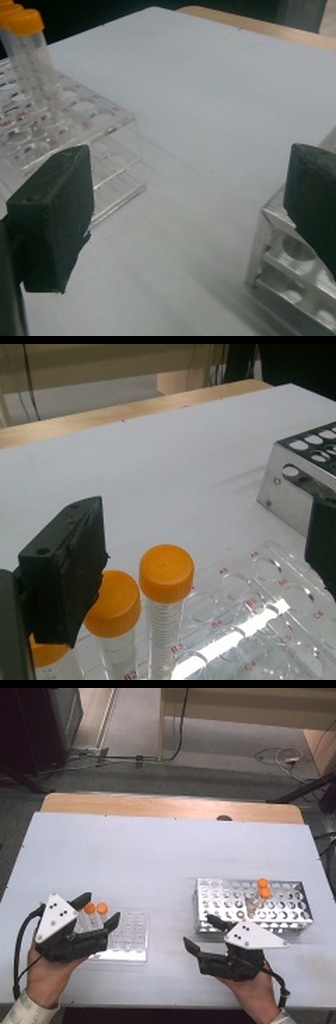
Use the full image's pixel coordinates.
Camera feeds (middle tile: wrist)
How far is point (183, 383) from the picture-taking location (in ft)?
6.293

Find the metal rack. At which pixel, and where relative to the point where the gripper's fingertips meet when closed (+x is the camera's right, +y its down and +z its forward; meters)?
(326, 470), offset (0.122, -0.042, 0.142)

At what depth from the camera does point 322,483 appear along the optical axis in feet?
0.853

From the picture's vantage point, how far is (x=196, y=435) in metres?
0.442

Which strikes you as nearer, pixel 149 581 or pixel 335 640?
pixel 149 581

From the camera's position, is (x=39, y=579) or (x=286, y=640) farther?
(x=286, y=640)

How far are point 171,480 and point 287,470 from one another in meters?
0.130

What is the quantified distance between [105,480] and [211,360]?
5.512ft

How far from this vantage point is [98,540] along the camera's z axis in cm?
9.6

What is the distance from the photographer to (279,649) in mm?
144

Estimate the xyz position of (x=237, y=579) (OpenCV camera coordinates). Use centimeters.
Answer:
(3.9, 3.9, 17.2)

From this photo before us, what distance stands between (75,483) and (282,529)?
0.754 ft

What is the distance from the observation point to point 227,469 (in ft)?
1.251

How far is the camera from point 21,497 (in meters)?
0.323

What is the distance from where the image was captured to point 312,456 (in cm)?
27.8

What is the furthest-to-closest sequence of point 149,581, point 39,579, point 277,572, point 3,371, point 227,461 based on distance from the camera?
1. point 3,371
2. point 227,461
3. point 277,572
4. point 149,581
5. point 39,579

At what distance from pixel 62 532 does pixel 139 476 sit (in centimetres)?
28.7

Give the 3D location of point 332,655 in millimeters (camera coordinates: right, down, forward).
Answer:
(78, 68, 142)
